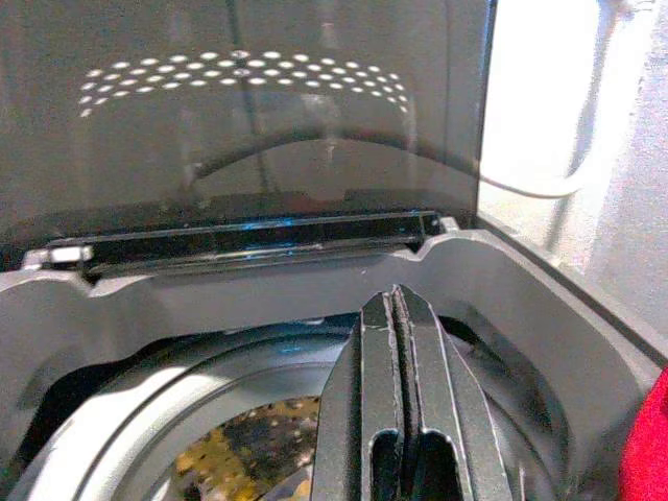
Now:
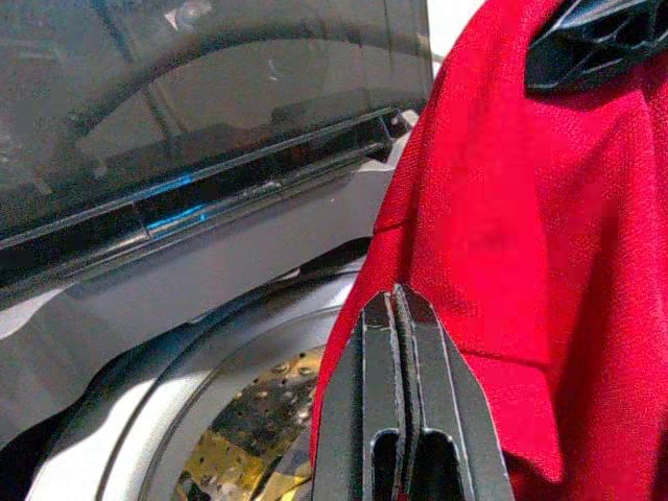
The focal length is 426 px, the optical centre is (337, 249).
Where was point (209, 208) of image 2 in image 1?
[263, 250]
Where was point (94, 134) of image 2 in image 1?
[209, 178]
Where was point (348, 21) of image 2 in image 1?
[412, 140]
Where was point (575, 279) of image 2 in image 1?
hidden
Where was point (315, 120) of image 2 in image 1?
[368, 207]
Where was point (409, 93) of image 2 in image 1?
[454, 204]
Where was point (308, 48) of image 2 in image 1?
[375, 154]
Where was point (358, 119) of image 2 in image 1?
[402, 214]
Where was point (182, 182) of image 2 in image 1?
[250, 226]
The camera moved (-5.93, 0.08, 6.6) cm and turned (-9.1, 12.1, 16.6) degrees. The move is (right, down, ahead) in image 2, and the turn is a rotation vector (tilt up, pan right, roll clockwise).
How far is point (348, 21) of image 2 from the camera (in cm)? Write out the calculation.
Match in image 1: (412, 140)
Lens distortion: small
With the camera's turn undone = (412, 140) rotated by (9.1, -12.1, -16.6) degrees = (278, 61)
Shift in x = 278 − 348 = -70 px
Pixels from centre = 278 − 337 = -59 px
Depth = (focal length × move right − pixels from centre × move ahead) ÷ shift = (426 × (-5.93) − (-59) × 6.6) ÷ (-70) = (-2526.18 − (-389.4)) ÷ (-70) = -2136.78 ÷ (-70) = 30.5 cm
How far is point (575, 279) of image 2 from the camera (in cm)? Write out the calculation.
Match in image 1: hidden, so can't triangulate
Depth ≈ 11.9 cm
